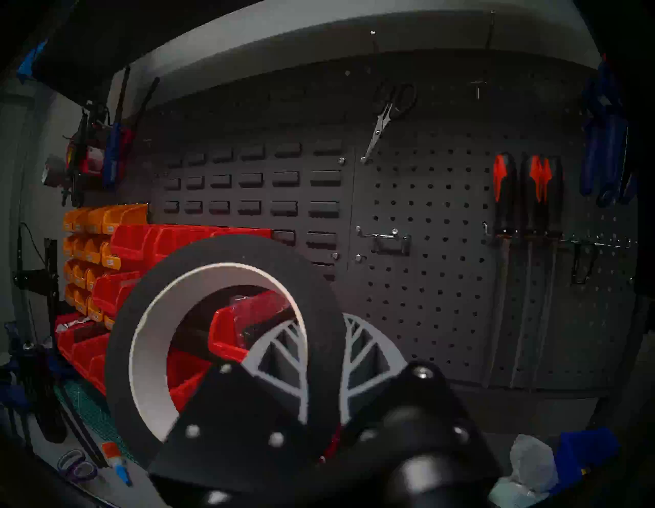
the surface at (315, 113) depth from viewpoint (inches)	16.0
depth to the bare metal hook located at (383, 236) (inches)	14.6
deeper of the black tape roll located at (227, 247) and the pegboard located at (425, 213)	pegboard
